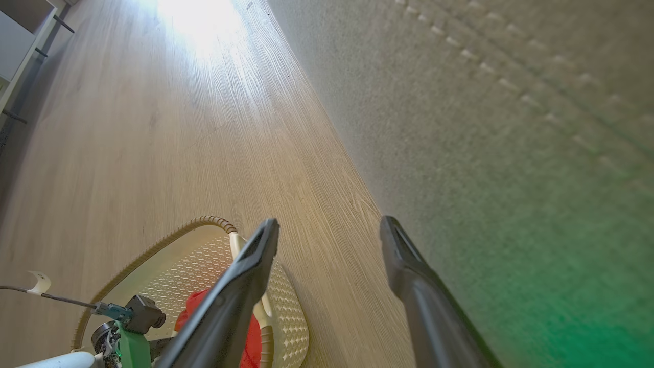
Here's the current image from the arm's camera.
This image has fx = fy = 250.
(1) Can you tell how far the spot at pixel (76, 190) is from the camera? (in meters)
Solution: About 0.788 m.
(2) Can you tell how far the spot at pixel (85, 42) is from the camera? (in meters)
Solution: About 1.477 m.
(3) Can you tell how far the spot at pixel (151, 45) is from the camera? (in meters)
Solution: About 1.043 m.
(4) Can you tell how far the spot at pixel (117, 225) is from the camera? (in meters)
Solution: About 0.636 m.
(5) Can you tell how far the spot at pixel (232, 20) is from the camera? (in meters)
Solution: About 0.863 m.
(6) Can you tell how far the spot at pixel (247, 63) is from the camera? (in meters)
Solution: About 0.715 m.
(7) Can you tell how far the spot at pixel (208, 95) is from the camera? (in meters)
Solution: About 0.718 m.
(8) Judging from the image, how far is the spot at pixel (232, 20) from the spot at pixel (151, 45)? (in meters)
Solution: About 0.449 m.
